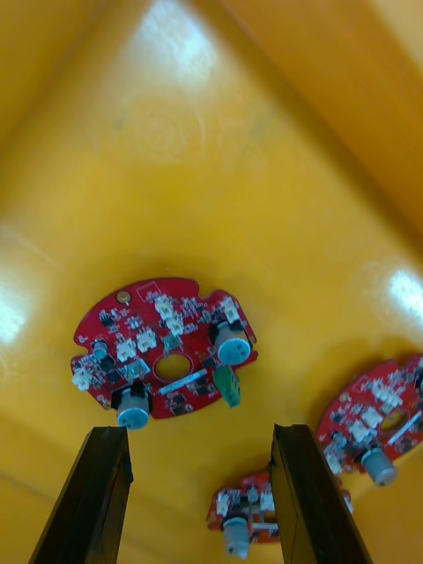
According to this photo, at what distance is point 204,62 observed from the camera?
0.463 ft

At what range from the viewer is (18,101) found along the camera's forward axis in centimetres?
13.2

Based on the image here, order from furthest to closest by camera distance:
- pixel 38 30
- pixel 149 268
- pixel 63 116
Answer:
pixel 149 268, pixel 63 116, pixel 38 30

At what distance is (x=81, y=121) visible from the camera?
144 millimetres

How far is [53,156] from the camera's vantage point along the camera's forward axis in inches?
5.82

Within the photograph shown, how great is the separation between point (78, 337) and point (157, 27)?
13.7cm

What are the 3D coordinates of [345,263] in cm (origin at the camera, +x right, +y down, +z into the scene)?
(7.3, -0.5, 17.7)

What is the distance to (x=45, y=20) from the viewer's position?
11.7cm

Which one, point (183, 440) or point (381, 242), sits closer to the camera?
point (381, 242)

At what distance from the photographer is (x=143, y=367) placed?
6.95 inches

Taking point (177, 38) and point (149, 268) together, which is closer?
point (177, 38)

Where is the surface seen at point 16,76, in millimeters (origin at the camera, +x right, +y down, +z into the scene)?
(-67, -71, 123)

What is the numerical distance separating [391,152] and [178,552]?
278mm

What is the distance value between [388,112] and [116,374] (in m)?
0.165

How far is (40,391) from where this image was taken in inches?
7.34

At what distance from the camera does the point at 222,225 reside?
0.541 ft

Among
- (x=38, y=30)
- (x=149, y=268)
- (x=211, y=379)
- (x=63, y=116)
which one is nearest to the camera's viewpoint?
(x=38, y=30)

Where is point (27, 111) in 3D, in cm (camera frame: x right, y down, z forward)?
(-7.1, -6.6, 14.0)

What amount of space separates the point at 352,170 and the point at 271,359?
4.18 inches

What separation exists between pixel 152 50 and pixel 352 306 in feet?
0.509

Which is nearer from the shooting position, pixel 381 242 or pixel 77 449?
pixel 381 242

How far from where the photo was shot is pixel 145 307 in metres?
0.162

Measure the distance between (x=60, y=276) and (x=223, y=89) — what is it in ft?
0.369
